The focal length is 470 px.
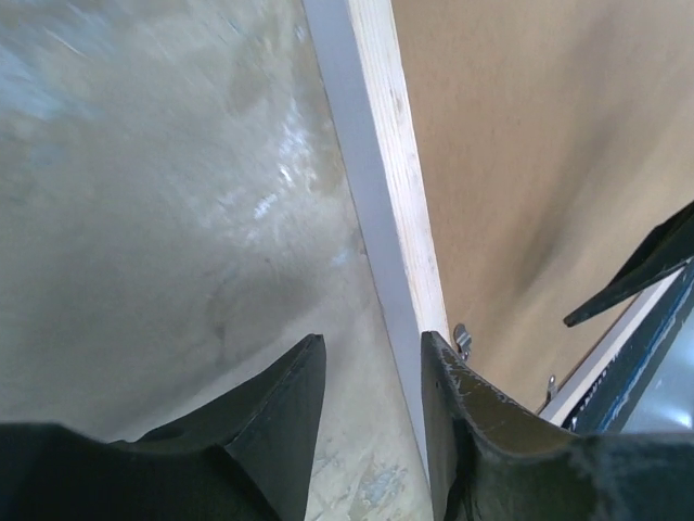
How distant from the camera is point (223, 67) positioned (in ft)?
0.419

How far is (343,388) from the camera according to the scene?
0.612 ft

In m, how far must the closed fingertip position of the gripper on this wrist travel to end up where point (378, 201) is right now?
0.048

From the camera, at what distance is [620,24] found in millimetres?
244

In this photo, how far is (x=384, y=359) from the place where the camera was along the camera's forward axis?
19.8 cm

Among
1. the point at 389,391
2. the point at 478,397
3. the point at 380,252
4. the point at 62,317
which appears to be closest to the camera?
the point at 478,397

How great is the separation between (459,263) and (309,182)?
3.42 inches

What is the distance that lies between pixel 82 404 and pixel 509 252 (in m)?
0.188

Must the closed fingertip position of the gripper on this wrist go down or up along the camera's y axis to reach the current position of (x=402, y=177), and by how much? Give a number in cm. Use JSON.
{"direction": "up", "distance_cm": 5.4}

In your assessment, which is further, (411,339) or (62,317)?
(411,339)

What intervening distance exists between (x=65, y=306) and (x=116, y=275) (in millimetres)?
13

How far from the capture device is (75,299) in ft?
0.396

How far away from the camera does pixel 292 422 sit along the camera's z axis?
0.307 ft

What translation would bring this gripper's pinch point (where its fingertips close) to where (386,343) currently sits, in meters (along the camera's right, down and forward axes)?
(0.008, 0.008, 0.048)

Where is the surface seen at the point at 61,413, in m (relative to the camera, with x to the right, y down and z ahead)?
(-0.072, 0.039, 0.126)

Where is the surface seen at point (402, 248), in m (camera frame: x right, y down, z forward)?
(0.020, -0.004, 0.164)

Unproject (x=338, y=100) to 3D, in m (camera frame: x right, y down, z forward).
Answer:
(-0.002, -0.050, 0.147)

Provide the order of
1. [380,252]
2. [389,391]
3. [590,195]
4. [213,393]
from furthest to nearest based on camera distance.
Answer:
[590,195] > [389,391] > [380,252] > [213,393]

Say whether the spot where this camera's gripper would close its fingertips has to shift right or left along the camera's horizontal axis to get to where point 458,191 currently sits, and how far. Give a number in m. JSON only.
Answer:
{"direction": "right", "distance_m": 0.038}

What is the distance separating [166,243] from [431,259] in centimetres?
9.4

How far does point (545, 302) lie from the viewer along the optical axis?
0.896 feet

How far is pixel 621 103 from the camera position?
26.8 cm

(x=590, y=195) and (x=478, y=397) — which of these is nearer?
(x=478, y=397)

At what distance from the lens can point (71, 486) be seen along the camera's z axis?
0.121ft

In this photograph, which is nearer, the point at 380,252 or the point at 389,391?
the point at 380,252

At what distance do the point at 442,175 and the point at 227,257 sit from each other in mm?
91
